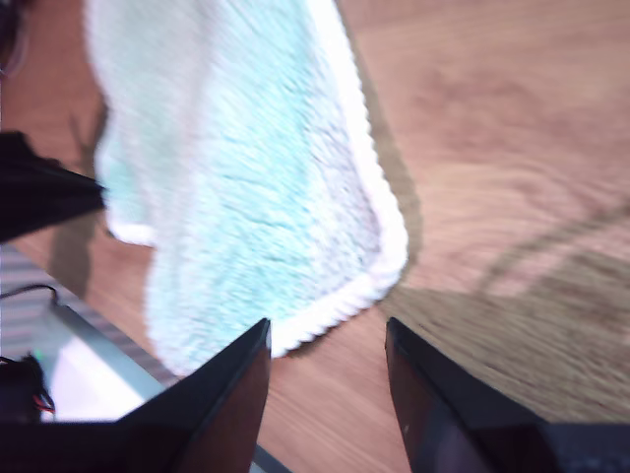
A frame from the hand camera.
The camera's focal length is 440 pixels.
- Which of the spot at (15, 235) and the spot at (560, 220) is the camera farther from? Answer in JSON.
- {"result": "spot at (15, 235)"}
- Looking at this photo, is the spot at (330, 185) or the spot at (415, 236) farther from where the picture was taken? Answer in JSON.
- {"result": "spot at (330, 185)"}
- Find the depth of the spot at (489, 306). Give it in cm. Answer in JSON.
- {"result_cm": 12.3}
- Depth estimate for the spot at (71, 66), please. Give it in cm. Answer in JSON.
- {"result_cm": 42.1}
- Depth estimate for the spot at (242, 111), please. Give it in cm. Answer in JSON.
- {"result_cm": 18.8}
